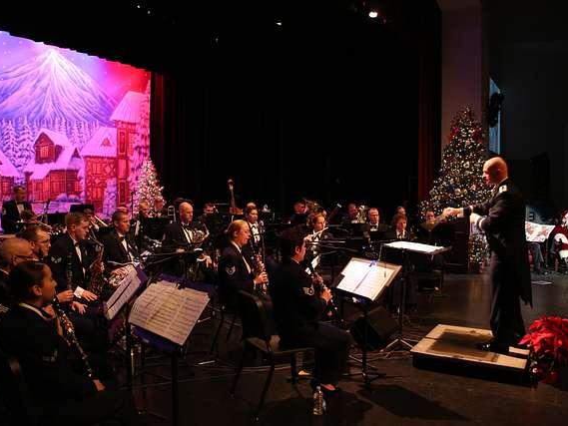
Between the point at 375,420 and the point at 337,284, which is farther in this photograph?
the point at 337,284

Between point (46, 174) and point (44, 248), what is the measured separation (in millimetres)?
7169

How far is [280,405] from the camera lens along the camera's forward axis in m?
4.34

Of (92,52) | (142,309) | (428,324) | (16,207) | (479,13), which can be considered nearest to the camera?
(142,309)

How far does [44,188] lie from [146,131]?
11.5 ft

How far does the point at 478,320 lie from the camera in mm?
7171

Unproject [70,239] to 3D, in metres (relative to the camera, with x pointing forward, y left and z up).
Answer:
(5.37, 2.04, -0.26)

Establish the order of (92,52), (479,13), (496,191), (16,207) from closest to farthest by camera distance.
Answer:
(496,191) < (16,207) < (92,52) < (479,13)

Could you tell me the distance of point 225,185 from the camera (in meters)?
16.5

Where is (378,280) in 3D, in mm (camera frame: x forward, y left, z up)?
(4592, -768, -550)

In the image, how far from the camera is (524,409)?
428 centimetres

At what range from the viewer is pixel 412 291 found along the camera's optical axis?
7808 millimetres

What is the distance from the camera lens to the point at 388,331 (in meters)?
5.59

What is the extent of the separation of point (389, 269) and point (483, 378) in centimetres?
134

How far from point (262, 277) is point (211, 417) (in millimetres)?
1809

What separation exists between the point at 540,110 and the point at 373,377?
15852 millimetres

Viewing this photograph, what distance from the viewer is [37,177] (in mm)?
11246

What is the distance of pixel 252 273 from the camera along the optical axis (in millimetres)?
5952

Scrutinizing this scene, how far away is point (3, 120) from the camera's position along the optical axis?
414 inches

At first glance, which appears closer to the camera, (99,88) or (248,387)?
(248,387)

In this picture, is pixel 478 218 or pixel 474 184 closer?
pixel 478 218

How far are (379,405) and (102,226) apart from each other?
15.3 ft

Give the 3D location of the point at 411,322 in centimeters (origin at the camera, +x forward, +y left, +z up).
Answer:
(699, -157, -135)
